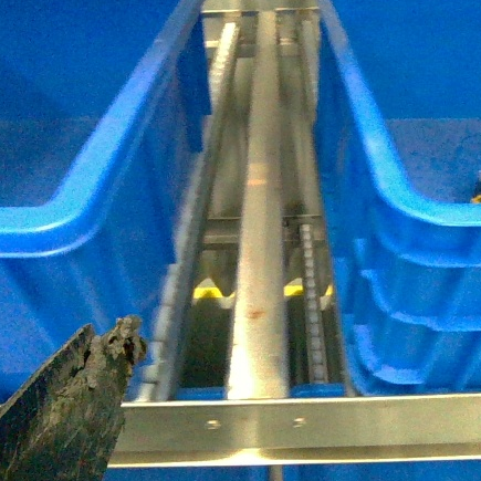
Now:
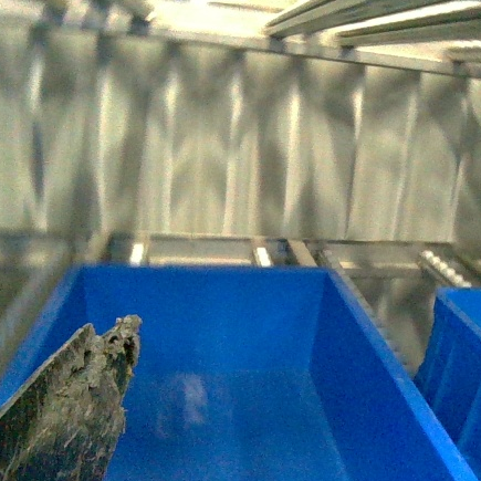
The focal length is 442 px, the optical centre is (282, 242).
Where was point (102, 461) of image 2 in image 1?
on the gripper
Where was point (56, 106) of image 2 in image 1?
out of view
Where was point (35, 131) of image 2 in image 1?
out of view
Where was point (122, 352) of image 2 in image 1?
on the gripper
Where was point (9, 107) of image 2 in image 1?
out of view
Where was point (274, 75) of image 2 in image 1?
out of view
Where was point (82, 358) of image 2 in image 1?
on the gripper
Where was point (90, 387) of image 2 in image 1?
on the gripper
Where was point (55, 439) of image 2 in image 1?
on the gripper
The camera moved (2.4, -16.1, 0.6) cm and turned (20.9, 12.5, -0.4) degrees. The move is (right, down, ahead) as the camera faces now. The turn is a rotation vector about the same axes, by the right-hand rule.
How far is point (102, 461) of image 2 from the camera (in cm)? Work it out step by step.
Match in image 1: it moves with the camera, so can't triangulate
Depth ≈ 8.7 cm
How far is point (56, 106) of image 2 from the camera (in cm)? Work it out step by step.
Match in image 1: out of view, so can't triangulate
Depth ≈ 88.4 cm
